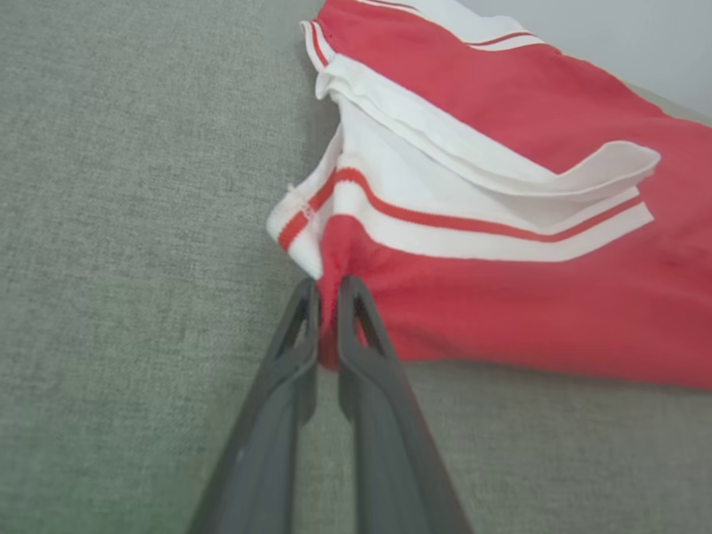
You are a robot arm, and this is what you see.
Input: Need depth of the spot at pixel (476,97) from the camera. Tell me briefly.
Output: The depth is 9.4 inches.
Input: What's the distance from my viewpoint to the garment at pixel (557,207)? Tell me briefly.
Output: Looks like 7.1 inches.
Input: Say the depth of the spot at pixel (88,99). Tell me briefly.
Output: 5.8 inches or so.
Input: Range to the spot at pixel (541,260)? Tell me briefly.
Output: I'd say 6.4 inches.
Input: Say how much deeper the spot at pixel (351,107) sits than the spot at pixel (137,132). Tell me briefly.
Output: Something like 1.2 inches.
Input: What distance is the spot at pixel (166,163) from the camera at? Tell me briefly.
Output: Its depth is about 5.7 inches.
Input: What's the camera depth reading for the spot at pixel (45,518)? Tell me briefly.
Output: About 3.4 inches from the camera.
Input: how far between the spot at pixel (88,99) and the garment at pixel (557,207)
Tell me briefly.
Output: Somewhere around 7.2 inches.
